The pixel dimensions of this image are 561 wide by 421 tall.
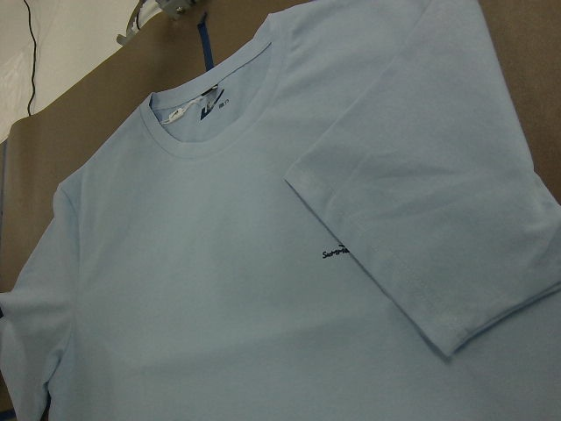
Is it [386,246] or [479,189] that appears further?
[386,246]

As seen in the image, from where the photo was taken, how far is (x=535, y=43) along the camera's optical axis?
0.269 meters

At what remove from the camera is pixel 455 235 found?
26.2cm

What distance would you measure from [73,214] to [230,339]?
281 mm

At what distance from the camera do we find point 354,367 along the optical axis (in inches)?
10.84

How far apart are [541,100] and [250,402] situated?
29.2cm

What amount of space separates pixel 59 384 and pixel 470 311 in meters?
0.408

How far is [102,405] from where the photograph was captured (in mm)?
385

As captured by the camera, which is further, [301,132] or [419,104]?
[301,132]

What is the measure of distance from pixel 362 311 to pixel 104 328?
0.273 m

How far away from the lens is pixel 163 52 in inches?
18.80

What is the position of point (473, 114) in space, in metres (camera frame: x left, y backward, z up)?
(-0.130, -0.275, 0.064)

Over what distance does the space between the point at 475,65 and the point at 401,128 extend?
64mm

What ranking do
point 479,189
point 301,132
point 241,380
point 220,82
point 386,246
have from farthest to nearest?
point 220,82 > point 301,132 > point 241,380 > point 386,246 > point 479,189

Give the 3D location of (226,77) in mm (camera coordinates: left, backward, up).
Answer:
(56, -410, 133)

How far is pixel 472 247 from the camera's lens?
10.05 inches

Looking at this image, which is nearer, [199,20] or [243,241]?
[243,241]

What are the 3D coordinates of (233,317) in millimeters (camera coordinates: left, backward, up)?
(40, -335, -90)

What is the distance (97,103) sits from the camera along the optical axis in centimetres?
52.3

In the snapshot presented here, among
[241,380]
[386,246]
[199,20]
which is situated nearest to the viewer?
[386,246]

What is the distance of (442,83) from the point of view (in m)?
0.292

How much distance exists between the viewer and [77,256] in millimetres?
464

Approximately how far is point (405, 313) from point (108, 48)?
72.7 cm
